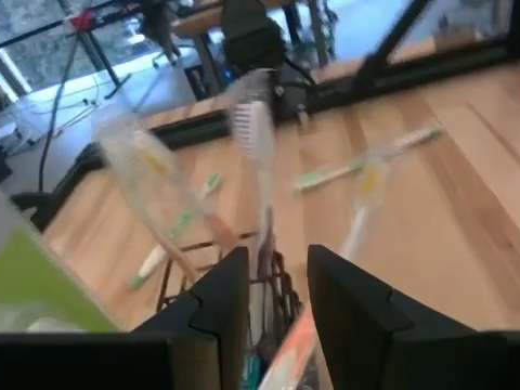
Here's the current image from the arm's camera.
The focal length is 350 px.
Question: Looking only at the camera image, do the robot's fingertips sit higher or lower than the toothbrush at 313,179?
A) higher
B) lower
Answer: B

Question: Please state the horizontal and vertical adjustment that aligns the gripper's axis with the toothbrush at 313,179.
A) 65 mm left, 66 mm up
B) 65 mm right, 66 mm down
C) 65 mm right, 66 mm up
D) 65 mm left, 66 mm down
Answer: B

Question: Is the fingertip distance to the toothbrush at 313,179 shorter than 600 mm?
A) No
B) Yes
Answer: B

